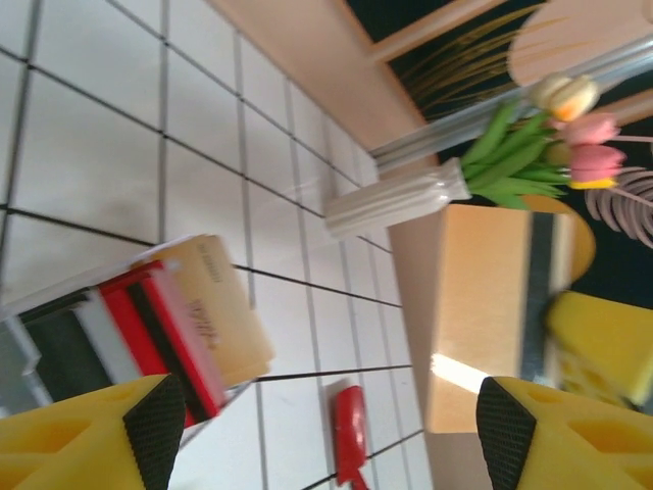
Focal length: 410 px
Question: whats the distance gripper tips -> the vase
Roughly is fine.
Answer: 42 cm from the fingertips.

